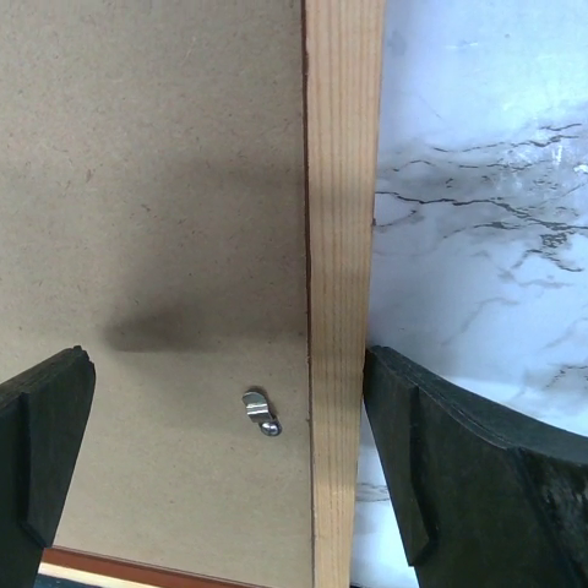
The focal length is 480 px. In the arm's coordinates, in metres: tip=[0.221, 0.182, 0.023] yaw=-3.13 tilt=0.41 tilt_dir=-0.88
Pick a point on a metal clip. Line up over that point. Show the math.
Metal clip: pixel (257, 407)
Going straight down, the gripper lands at: (230, 350)
Error right in the picture ≈ 0.009 m
Error up in the picture ≈ -0.022 m
Picture right, in the arm's axes = (cos(yaw), sin(yaw)) = (cos(-3.13), sin(-3.13)) = (-1.000, -0.012)
Picture up, in the arm's axes = (-sin(yaw), cos(yaw)) = (0.012, -1.000)
Move = error right × picture right + error up × picture up = 0.009 × (-1.000, -0.012) + (-0.022) × (0.012, -1.000) = (-0.009, 0.022) m
New position = tip + move = (0.221, 0.182) + (-0.009, 0.022) = (0.212, 0.204) m
Distance to move = √((-0.009)² + 0.022²) = 0.024 m
Already lined up (within 0.02 m)? 0.024 ≥ 0.02, so no
